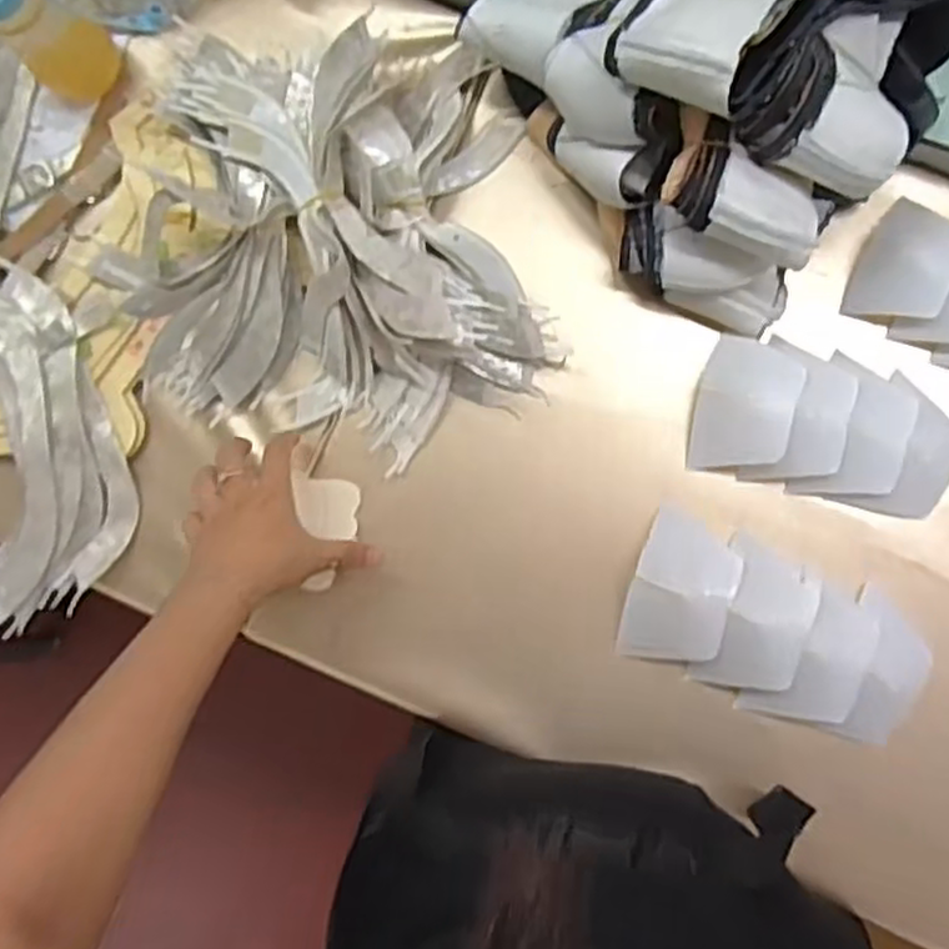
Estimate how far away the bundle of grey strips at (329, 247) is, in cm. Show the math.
Opposite edges: (98, 276), (516, 276)
Real size ≈ 31.2 cm
Size in the image = 516 − 98 = 418 px
Focal length ≈ 870 px
Depth = focal length × real size / size in the image = 870 × 31.2 / 418 = 64.9 cm
